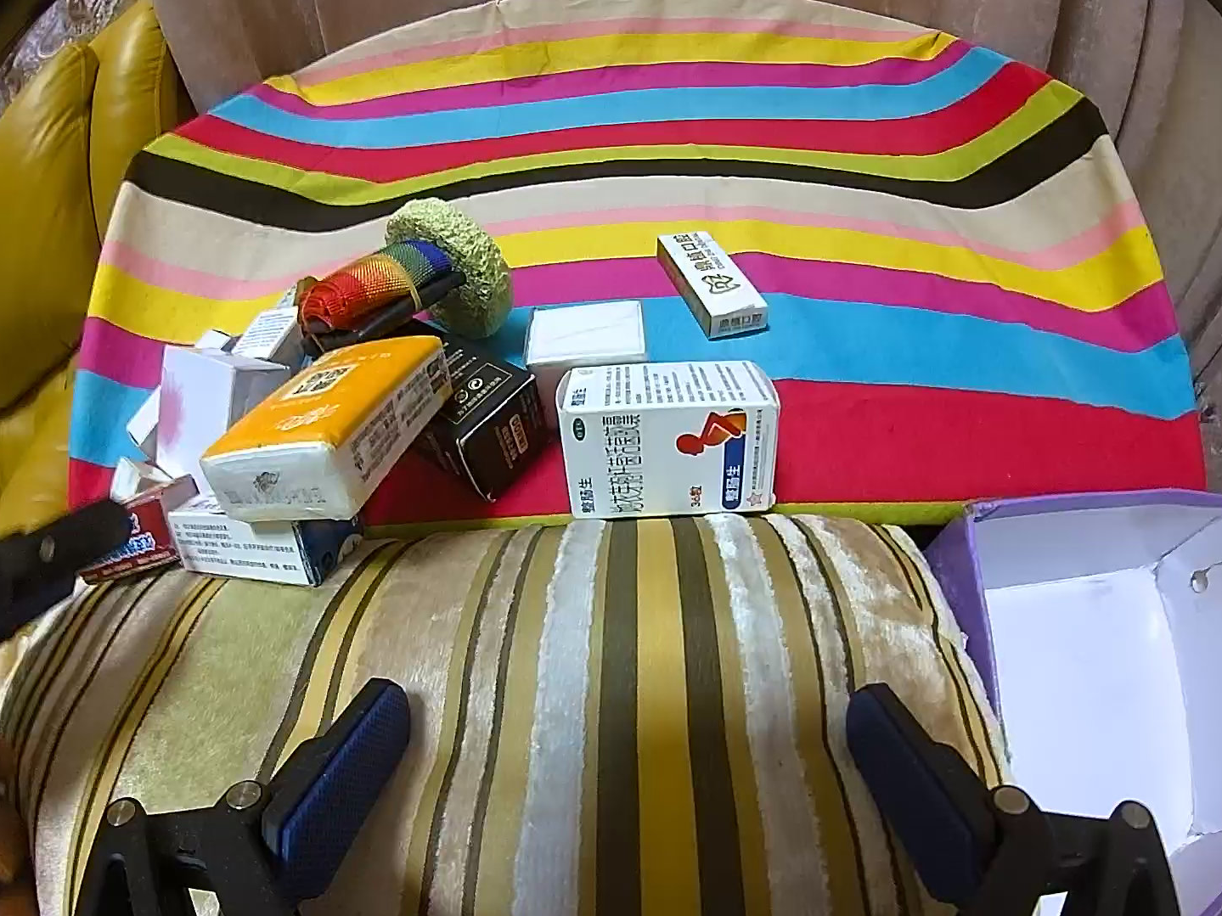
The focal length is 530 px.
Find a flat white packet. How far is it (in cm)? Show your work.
Position in the image: (586, 333)
Endpoints: (528, 369), (647, 355)
Apparent size = sqrt((647 - 528)^2 + (369 - 355)^2) = 120 px
Actual size: about 4.2 cm
Distance = focal length * actual size / apparent size = 530 * 4.2 / 120 = 18.6 cm
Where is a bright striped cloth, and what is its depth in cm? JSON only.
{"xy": [637, 142], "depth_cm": 37.5}
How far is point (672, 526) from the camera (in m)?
0.16
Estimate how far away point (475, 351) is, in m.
0.18
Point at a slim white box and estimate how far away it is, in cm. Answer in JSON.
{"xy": [712, 284], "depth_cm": 23.1}
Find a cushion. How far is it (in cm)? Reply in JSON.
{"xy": [637, 751], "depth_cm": 9.6}
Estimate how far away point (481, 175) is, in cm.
35.9
